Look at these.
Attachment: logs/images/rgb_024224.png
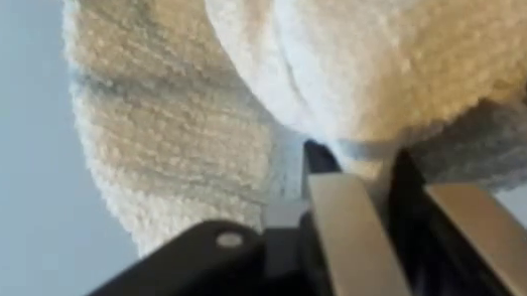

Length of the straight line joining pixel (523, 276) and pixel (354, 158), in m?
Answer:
Approx. 0.046 meters.
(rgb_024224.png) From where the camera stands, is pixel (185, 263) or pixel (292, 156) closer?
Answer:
Pixel (185, 263).
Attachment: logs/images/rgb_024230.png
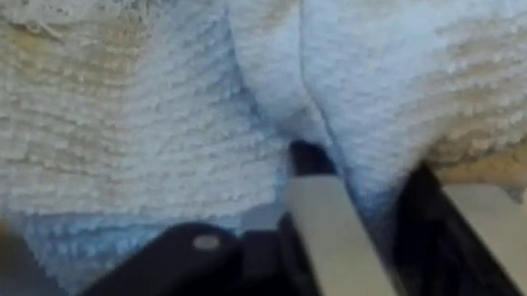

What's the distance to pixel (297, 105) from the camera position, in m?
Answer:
Approx. 0.140 meters.
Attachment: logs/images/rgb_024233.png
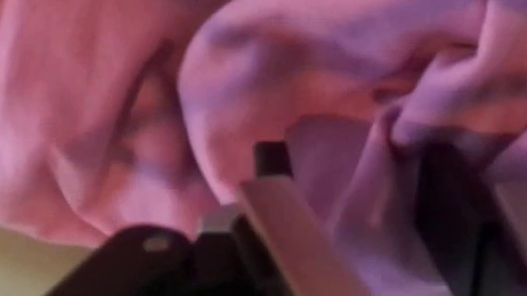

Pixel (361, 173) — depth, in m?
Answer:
Approx. 0.145 meters.
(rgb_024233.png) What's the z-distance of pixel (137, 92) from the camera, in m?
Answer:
Approx. 0.181 meters.
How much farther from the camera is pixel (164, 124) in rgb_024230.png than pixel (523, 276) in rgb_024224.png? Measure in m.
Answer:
0.050 meters.
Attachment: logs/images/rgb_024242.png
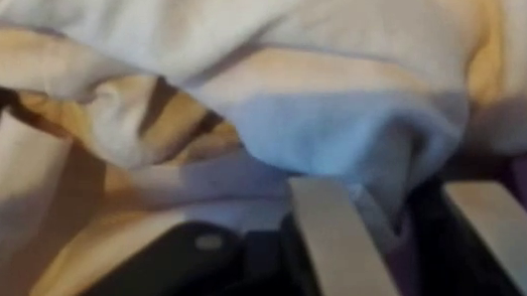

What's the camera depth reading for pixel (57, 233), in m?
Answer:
Approx. 0.182 meters.
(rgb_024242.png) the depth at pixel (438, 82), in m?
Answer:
Approx. 0.131 meters.
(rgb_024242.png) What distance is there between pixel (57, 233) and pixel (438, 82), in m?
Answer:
Approx. 0.101 meters.
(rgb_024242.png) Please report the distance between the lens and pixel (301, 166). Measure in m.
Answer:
Approx. 0.139 meters.
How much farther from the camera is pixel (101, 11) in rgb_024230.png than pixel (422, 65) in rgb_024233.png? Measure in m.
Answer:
0.023 meters.
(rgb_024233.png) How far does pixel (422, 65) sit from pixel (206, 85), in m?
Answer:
Approx. 0.044 meters.
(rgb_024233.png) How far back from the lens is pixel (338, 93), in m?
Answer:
Approx. 0.151 meters.
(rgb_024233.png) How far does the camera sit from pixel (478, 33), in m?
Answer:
Approx. 0.135 meters.
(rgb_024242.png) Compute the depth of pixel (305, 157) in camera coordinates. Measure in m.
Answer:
Approx. 0.137 meters.
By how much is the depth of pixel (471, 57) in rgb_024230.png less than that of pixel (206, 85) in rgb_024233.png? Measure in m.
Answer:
0.022 meters.
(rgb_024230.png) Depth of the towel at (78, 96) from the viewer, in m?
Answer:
Approx. 0.159 meters.
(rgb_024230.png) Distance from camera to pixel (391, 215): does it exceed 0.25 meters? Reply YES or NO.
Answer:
NO.
